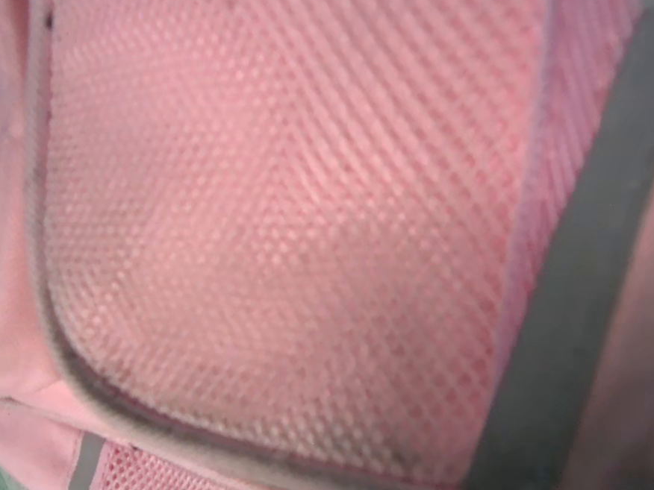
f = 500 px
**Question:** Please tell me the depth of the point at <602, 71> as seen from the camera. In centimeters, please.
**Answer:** 5.5 centimeters

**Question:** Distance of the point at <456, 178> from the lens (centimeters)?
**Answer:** 6.3 centimeters

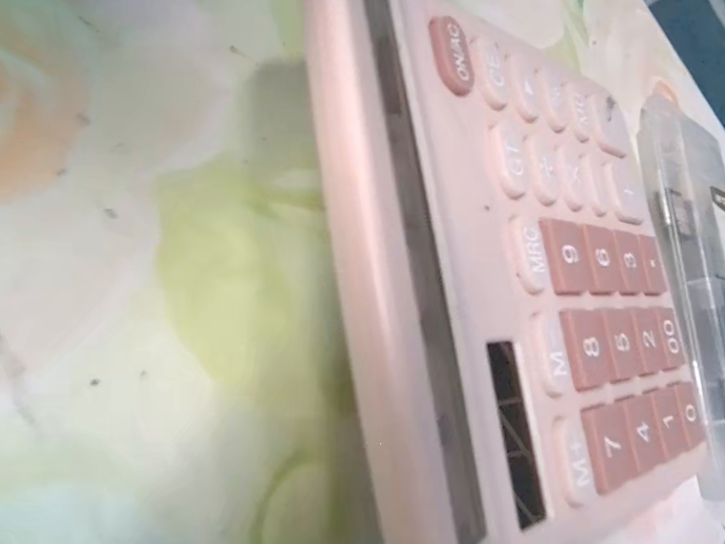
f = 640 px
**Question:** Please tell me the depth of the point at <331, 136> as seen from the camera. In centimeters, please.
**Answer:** 9.7 centimeters

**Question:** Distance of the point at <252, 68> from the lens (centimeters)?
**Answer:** 14.5 centimeters

